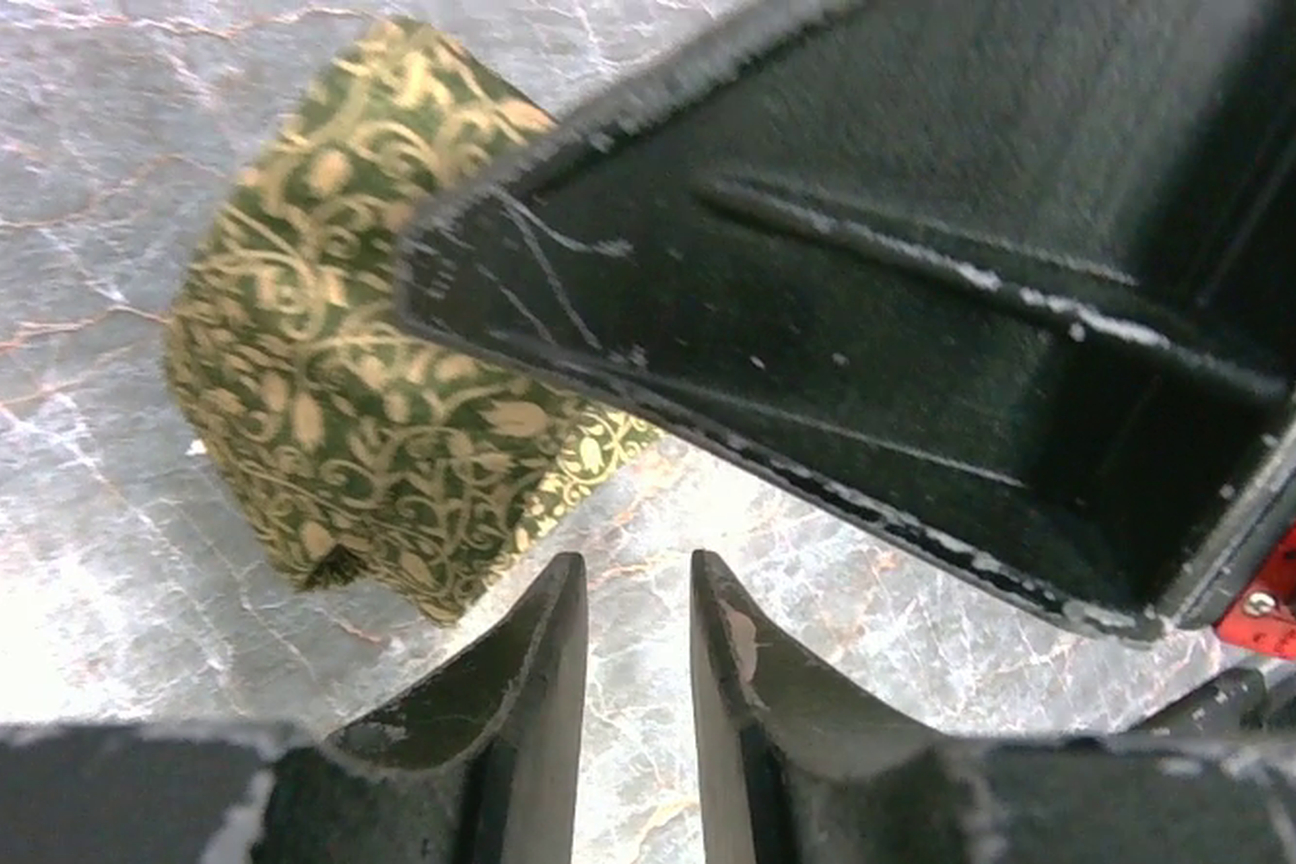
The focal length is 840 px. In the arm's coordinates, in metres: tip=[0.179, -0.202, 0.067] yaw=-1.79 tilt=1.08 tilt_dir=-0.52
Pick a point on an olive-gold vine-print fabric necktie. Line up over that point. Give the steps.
Olive-gold vine-print fabric necktie: at (407, 461)
Where the gripper would land: (635, 572)
Gap right in the picture ≈ -0.048 m
Gap up in the picture ≈ 0.014 m
Picture right, in the arm's axes = (cos(yaw), sin(yaw)) = (cos(-1.79), sin(-1.79)) = (-0.217, -0.976)
Picture up, in the arm's axes = (-sin(yaw), cos(yaw)) = (0.976, -0.217)
Move = gap right · picture right + gap up · picture up = -0.048 · (-0.217, -0.976) + 0.014 · (0.976, -0.217) = (0.024, 0.044) m
Goal = tip + move = (0.179, -0.202) + (0.024, 0.044) = (0.203, -0.158) m
Length of the move = √(0.024² + 0.044²) = 0.050 m
Lined up before the move (within 0.02 m)? 0.050 ≥ 0.02, so no
